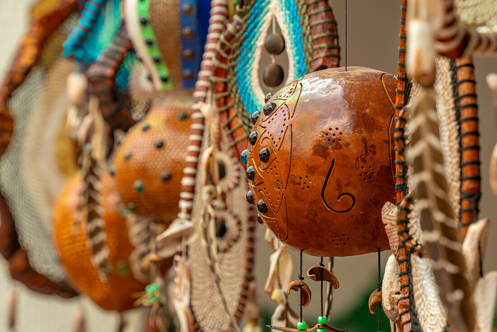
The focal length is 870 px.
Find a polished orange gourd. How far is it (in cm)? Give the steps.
Position in the image: (326, 160)
Opposite edges: (314, 254), (338, 68)
Apparent span = sqrt((338 - 314)^2 + (254 - 68)^2) = 188 px
Physical span: about 14.2 cm
Depth = focal length * physical span / apparent span = 870 * 14.2 / 188 = 65.7 cm
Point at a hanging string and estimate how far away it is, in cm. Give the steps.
Position in the image: (301, 286)
Opposite edges: (301, 249), (301, 321)
Apparent span = 321 - 249 = 72 px
Physical span: about 6.0 cm
Depth = focal length * physical span / apparent span = 870 * 6.0 / 72 = 72.5 cm
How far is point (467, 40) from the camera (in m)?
0.532
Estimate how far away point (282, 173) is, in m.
0.660
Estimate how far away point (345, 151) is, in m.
0.640
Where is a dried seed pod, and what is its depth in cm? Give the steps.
Position in the image: (325, 274)
Opposite edges: (308, 269), (339, 285)
Apparent span = sqrt((339 - 308)^2 + (285 - 269)^2) = 35 px
Physical span: about 2.9 cm
Depth = focal length * physical span / apparent span = 870 * 2.9 / 35 = 72.1 cm
